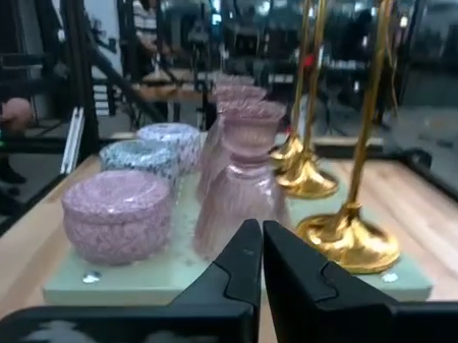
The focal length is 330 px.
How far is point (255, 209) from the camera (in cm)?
19.8
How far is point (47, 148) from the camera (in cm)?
75.2
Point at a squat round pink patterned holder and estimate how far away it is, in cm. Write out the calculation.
Location: (117, 205)
Endpoints: (63, 218), (170, 218)
Apparent size = 170 − 63 = 107 px
Real size ≈ 5.8 cm
Depth = focal length × real size / apparent size = 330 × 5.8 / 107 = 17.9 cm
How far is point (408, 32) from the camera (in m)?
5.05
